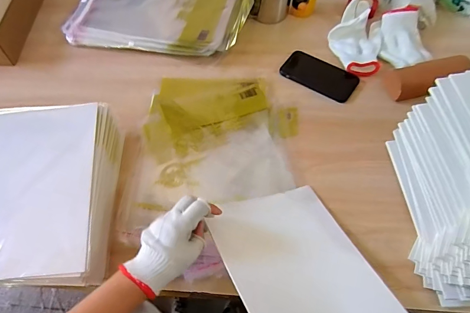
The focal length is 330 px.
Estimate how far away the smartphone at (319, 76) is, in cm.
69.1
